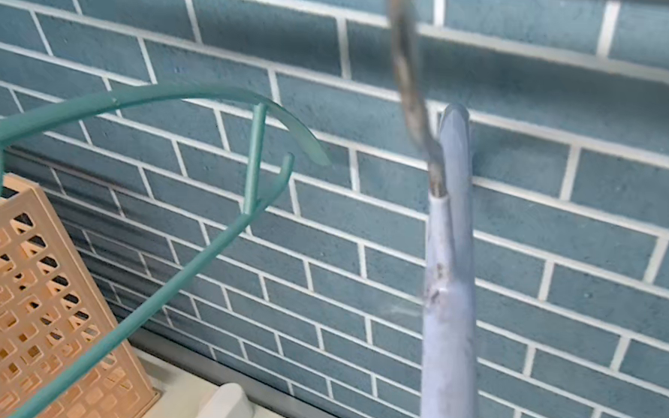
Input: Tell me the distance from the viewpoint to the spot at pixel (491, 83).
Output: around 29.1 centimeters
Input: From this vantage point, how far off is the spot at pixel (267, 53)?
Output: around 37.8 centimeters
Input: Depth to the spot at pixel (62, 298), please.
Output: around 52.5 centimeters
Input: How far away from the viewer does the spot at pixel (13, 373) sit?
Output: around 49.4 centimeters
